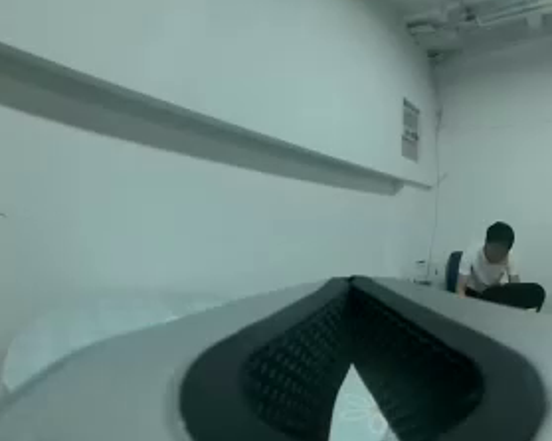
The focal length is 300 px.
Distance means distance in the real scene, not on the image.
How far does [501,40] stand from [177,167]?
10.779ft

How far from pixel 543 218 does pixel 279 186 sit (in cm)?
247.2

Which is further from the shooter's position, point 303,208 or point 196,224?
point 303,208

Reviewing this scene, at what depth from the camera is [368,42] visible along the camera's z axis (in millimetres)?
1889

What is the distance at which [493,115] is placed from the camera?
2392 millimetres

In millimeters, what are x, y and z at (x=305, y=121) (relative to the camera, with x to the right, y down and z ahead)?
(153, -535, 1559)

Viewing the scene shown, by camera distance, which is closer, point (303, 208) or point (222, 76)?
point (222, 76)

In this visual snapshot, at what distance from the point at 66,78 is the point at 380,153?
77.37 inches

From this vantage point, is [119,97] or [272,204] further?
[272,204]

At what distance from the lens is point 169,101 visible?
3.547 ft

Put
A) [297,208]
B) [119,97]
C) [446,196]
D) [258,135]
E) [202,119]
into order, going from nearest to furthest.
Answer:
[119,97]
[202,119]
[258,135]
[297,208]
[446,196]

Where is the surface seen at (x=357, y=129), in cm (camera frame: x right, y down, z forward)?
(53.8, -60.1, 187.9)

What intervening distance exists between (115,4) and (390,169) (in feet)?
6.788

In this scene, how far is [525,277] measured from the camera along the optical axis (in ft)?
7.485

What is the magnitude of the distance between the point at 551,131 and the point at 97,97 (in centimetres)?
344.7

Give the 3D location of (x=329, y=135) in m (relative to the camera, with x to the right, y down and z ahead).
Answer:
(0.311, -0.500, 1.699)

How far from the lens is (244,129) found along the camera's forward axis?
1339 mm

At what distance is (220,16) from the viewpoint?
1135 mm

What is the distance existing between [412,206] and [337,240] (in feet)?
3.717

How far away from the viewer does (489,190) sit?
2493 mm

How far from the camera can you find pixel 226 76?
3.990 ft

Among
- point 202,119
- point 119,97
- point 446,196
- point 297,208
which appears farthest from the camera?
point 446,196

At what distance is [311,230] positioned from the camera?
1900 mm
